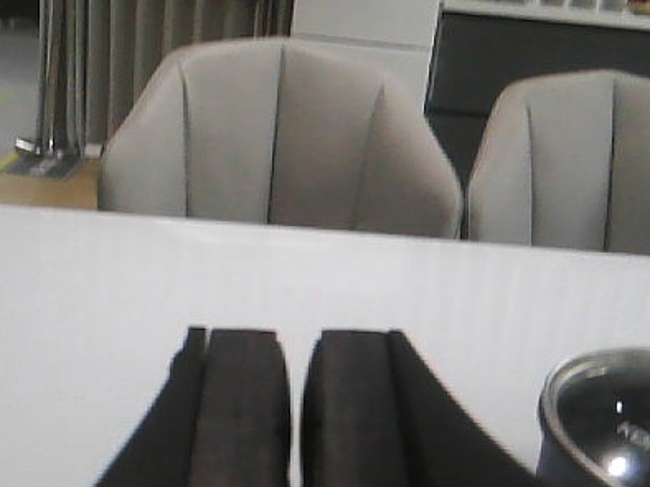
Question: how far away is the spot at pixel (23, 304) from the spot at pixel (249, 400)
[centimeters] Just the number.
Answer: 57.7

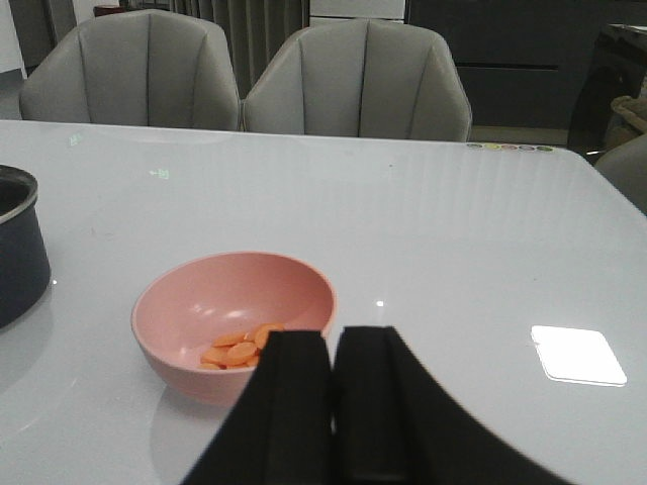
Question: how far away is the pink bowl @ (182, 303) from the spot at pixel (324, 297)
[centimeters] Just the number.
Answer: 10.7

